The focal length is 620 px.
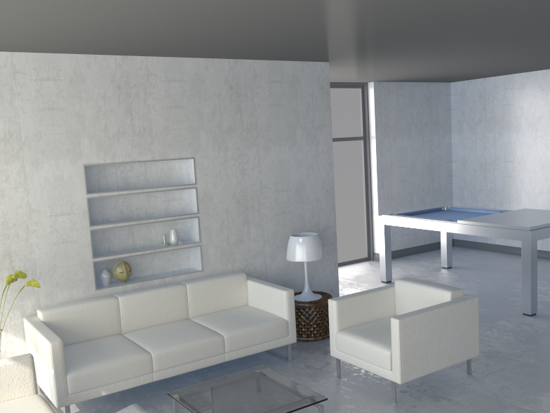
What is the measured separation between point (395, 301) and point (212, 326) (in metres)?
1.44

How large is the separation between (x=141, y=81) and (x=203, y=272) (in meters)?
1.68

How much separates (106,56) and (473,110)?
232 inches

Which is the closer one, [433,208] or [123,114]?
[123,114]

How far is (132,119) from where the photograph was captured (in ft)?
16.5

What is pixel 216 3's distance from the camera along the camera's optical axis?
10.7 feet

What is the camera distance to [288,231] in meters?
5.90

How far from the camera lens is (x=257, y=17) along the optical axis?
12.2ft

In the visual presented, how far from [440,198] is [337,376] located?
5370 millimetres

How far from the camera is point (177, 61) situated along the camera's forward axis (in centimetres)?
520

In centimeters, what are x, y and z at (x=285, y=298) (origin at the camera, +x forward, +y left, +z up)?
(493, -9, -73)

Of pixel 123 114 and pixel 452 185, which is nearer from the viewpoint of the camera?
pixel 123 114

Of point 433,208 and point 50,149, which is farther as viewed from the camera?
point 433,208

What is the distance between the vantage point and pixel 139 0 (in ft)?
10.3

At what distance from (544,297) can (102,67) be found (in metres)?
4.86

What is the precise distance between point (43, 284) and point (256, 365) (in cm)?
175

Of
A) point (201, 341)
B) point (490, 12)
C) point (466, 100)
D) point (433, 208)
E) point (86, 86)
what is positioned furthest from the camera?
point (466, 100)

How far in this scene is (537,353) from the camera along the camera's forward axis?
4.82 m

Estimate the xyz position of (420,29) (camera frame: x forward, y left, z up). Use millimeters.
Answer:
(4411, -1032, 1250)

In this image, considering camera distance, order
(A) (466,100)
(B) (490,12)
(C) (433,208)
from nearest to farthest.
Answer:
(B) (490,12), (C) (433,208), (A) (466,100)

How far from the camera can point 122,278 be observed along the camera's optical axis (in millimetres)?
5127

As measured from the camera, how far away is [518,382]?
4295mm

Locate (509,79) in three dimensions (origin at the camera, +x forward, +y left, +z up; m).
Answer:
(8.47, -3.22, 1.75)
